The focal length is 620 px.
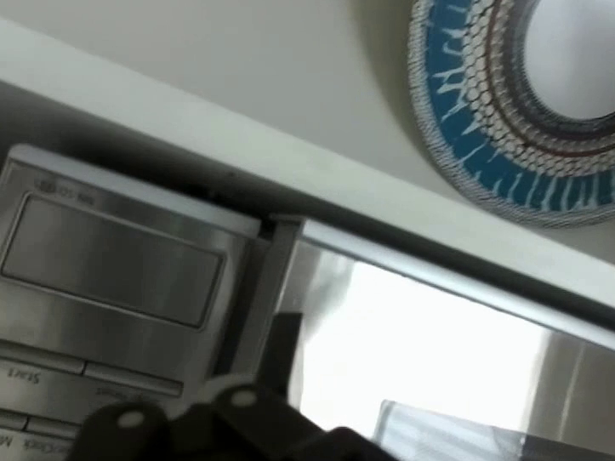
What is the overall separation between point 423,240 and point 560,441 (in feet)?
0.378

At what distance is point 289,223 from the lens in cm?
23.9

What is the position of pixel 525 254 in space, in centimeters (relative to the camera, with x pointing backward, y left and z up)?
(-25.4, -9.1, -1.0)

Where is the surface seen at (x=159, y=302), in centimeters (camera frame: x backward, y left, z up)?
(-21.8, 5.1, -2.5)

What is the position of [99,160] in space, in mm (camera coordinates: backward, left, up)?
(-268, 86, 29)

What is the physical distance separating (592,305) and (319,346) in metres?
0.131

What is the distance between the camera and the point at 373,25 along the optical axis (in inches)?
25.12

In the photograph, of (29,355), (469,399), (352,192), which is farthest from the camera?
(469,399)

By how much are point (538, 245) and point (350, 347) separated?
0.299 ft

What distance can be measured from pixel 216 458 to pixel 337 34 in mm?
568

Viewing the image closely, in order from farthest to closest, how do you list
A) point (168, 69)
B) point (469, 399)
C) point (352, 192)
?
point (168, 69) > point (469, 399) > point (352, 192)

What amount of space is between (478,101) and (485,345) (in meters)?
0.423

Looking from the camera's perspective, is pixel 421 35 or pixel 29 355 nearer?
pixel 29 355

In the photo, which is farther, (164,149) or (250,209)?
(250,209)

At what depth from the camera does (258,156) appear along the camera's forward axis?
0.722ft

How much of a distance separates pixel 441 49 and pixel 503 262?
0.401 metres

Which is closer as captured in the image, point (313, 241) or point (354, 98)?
point (313, 241)

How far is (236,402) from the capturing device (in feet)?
0.368

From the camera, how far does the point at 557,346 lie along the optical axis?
0.880 feet

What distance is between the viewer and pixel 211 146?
0.215m

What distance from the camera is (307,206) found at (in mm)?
242

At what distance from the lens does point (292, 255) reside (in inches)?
9.19

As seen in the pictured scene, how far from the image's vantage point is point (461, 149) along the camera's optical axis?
2.103 ft
